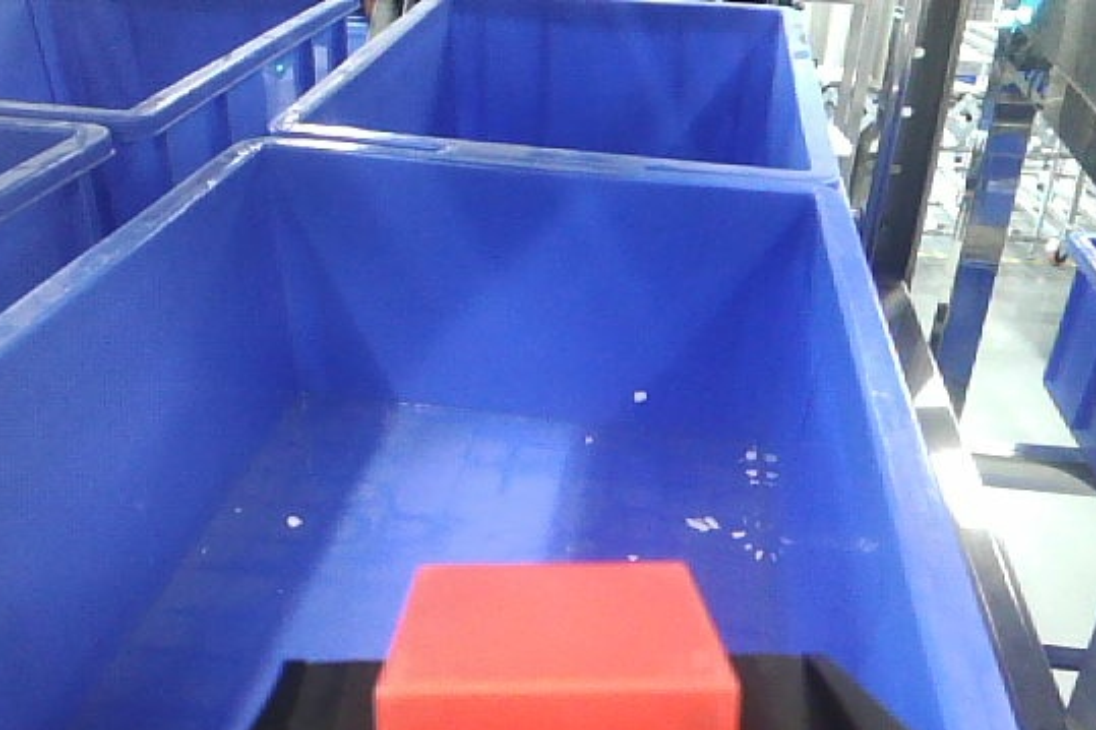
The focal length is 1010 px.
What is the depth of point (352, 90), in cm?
69.7
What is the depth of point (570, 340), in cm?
62.2
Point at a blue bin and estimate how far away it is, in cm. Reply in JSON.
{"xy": [686, 82], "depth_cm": 96.1}
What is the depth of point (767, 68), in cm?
94.5
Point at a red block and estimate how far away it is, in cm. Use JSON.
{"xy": [560, 700], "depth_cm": 9.1}
